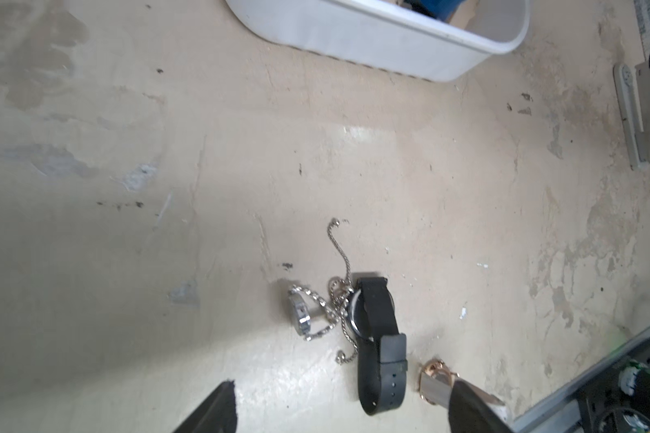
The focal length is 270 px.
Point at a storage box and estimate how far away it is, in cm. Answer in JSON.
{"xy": [389, 37], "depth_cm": 18.1}
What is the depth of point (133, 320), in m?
0.152
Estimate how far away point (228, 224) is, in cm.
17.6
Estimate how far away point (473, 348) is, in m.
0.249
